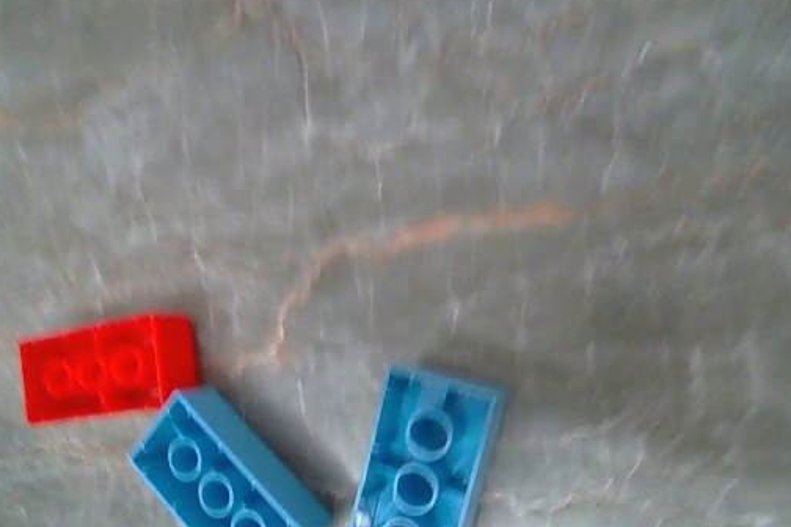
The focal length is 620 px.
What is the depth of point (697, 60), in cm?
16.3
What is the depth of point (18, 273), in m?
0.255
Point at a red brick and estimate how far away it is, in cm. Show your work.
Pixel: (109, 366)
Edges: (103, 322), (116, 414)
Size in pixels = √((116 − 103)² + (414 − 322)²) = 93 px
Actual size ≈ 3.2 cm
Distance = focal length × actual size ÷ size in pixels = 620 × 3.2 ÷ 93 = 21.3 cm
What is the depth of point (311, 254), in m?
0.205
